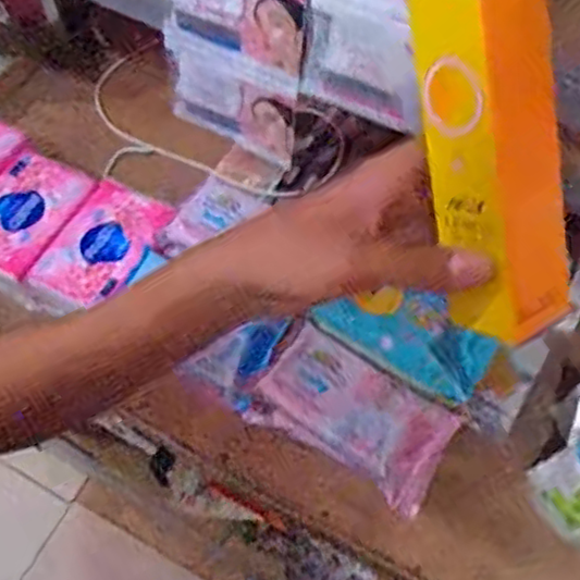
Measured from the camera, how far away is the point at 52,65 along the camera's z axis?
3.900 ft

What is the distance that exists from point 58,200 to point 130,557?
0.952 m

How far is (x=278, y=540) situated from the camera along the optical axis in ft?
3.770

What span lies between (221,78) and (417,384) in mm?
359

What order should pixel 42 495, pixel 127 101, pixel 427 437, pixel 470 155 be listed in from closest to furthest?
pixel 470 155 < pixel 427 437 < pixel 127 101 < pixel 42 495

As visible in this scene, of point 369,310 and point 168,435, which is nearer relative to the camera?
point 369,310

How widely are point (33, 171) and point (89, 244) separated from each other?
128mm

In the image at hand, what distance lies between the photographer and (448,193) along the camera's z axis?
305mm

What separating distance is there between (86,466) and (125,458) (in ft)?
0.293

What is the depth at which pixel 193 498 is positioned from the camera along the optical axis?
1191 millimetres

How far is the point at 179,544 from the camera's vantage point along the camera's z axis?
1493 mm

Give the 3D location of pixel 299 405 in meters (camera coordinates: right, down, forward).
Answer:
(0.009, 0.113, 0.706)

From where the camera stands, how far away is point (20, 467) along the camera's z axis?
1.531 m

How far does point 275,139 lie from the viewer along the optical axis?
0.537 m

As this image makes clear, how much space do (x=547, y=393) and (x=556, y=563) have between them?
17.8 centimetres

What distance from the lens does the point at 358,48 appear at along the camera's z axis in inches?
17.08

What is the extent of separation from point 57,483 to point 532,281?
1443mm

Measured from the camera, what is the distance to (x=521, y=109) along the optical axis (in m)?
0.280

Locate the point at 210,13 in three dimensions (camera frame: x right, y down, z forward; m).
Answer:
(-0.053, -0.185, 0.470)

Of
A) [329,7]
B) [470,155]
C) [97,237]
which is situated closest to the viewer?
[470,155]

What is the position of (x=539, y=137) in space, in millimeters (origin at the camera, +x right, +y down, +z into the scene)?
(98, -60, 285)

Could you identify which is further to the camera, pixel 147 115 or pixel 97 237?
pixel 147 115
